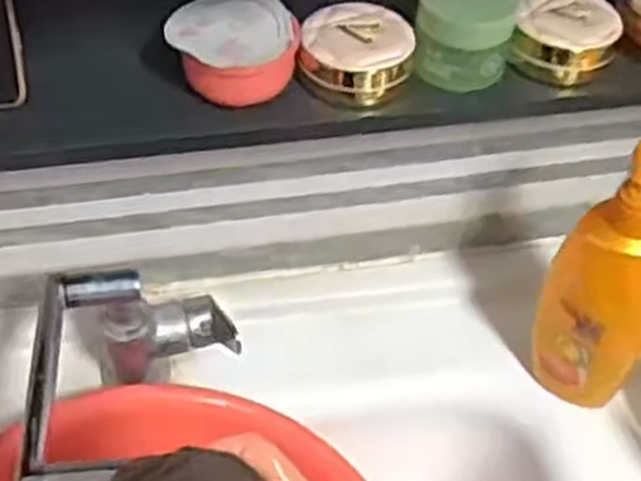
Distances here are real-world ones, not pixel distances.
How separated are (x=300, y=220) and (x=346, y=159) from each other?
2.90 inches

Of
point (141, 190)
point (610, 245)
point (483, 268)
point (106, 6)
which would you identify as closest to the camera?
point (106, 6)

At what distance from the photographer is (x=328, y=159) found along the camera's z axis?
2.477ft

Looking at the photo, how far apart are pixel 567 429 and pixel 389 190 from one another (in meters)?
0.250

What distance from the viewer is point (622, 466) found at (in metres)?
0.739

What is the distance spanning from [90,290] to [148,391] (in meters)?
0.139

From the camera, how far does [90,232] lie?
0.719 meters

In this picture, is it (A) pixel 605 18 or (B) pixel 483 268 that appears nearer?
(A) pixel 605 18

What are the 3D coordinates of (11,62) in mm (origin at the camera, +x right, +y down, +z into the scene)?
(-186, -107, 551)

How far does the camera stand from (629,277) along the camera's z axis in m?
0.663

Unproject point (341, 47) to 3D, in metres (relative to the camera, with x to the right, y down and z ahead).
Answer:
(0.013, -0.120, 0.567)

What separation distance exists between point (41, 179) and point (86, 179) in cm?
3.4

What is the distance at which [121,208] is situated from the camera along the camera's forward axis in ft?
2.369

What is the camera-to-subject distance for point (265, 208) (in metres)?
0.775

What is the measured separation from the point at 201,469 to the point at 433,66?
1.001 ft

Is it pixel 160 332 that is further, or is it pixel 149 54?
pixel 160 332

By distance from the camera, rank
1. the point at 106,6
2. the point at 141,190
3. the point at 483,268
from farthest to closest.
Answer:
the point at 483,268 > the point at 141,190 > the point at 106,6

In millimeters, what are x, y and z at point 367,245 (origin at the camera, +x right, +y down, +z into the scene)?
(43, 5, 824)

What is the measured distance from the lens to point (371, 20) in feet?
1.912

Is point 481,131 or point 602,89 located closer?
point 602,89

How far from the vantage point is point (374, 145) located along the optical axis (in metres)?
0.750

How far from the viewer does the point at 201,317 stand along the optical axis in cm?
71.8

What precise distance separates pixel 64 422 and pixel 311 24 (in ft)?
1.155
